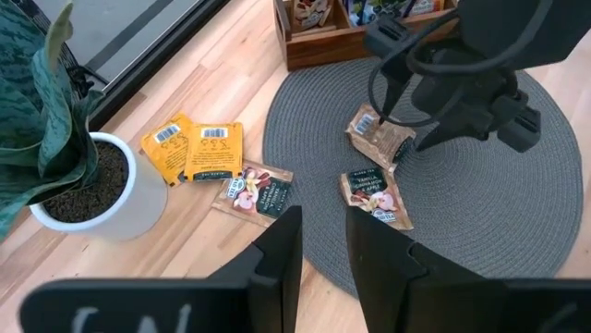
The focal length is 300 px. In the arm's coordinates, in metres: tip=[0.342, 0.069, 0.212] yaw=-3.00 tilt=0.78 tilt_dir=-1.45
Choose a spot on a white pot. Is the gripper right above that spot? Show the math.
White pot: pixel (139, 198)
Going straight down, the gripper lands at: (304, 277)
Gap right in the picture ≈ -0.156 m
Gap up in the picture ≈ 0.065 m
Picture right, in the arm's axes = (cos(yaw), sin(yaw)) = (cos(-3.00), sin(-3.00)) = (-0.990, -0.141)
Picture up, in the arm's axes = (-sin(yaw), cos(yaw)) = (0.141, -0.990)
Move = gap right × picture right + gap up × picture up = -0.156 × (-0.990, -0.141) + 0.065 × (0.141, -0.990) = (0.164, -0.042) m
Goal = tip + move = (0.342, 0.069) + (0.164, -0.042) = (0.506, 0.027) m
Length of the move = √(0.164² + (-0.042)²) = 0.169 m
Lined up (within 0.02 m)? 0.169 ≥ 0.02, so no
